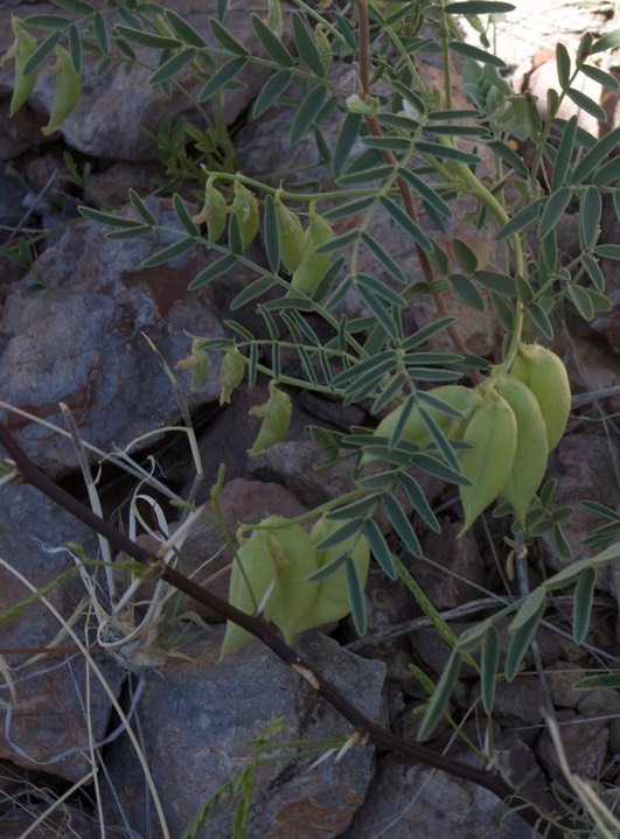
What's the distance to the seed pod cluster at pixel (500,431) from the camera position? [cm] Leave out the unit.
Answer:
42.0
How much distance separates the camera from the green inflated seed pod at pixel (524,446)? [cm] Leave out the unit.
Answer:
43.4
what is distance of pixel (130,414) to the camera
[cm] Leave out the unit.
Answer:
59.7
